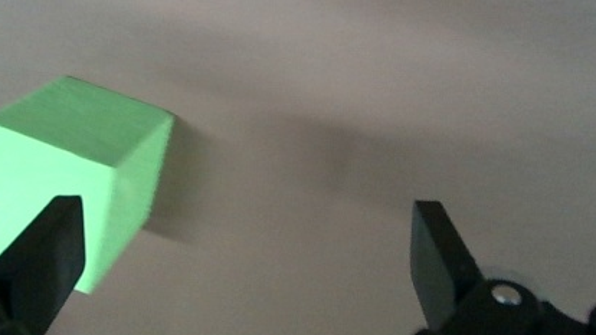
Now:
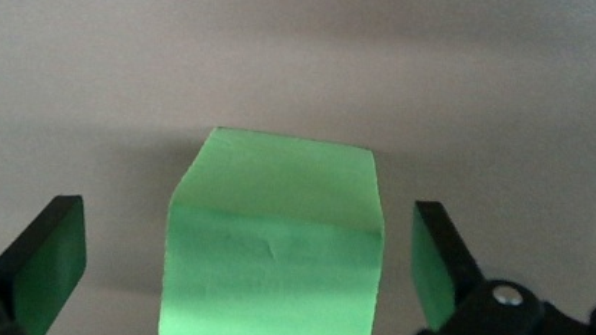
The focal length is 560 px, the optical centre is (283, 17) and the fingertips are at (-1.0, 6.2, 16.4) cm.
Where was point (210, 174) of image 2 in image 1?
[27, 107]
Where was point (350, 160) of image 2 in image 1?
[145, 118]
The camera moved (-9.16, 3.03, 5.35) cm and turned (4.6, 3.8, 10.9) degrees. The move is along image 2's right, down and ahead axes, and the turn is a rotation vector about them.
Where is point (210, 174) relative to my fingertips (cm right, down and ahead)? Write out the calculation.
In image 1: (27, 107)
Lens distortion: small
Corrected for the turn = (27, 107) rotated by (-4.6, -3.8, -10.9) degrees = (3, 211)
Parallax in x = 3 − 210 = -207 px
Pixels from centre = 3 − 283 = -280 px
Depth = (focal length × move right − pixels from centre × move ahead) ÷ parallax = (560 × (-9.16) − (-280) × 5.35) ÷ (-207) = (-5129.6 − (-1498)) ÷ (-207) = -3631.6 ÷ (-207) = 17.5 cm
Right of the camera = (x − centre x) × depth ÷ focal length = (210 − 283) × 17.5 ÷ 560 = -2.3 cm
Down from the camera = (y − centre y) × depth ÷ focal length = (174 − 17) × 17.5 ÷ 560 = 4.9 cm
Offset = (right, down, depth) − fingertips = (-2.3, 4.9, 17.5) − (-1.0, 6.2, 16.4) = (-1.3, -1.3, 1.1) cm
Would the fingertips close on that exact spot? maybe
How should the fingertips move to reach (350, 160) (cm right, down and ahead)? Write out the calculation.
In image 1: (145, 118)
Lens distortion: small
Corrected for the turn = (145, 118) rotated by (-4.6, -3.8, -10.9) degrees = (129, 196)
Parallax in x = 129 − 350 = -221 px
Pixels from centre = 129 − 283 = -154 px
Depth = (focal length × move right − pixels from centre × move ahead) ÷ parallax = (560 × (-9.16) − (-154) × 5.35) ÷ (-221) = (-5129.6 − (-823.9)) ÷ (-221) = -4305.7 ÷ (-221) = 19.5 cm
Right of the camera = (x − centre x) × depth ÷ focal length = (350 − 283) × 19.5 ÷ 560 = 2.3 cm
Down from the camera = (y − centre y) × depth ÷ focal length = (160 − 17) × 19.5 ÷ 560 = 5.0 cm
Offset = (right, down, depth) − fingertips = (2.3, 5.0, 19.5) − (-1.0, 6.2, 16.4) = (3.3, -1.2, 3.1) cm
Would the fingertips close on that exact spot? no
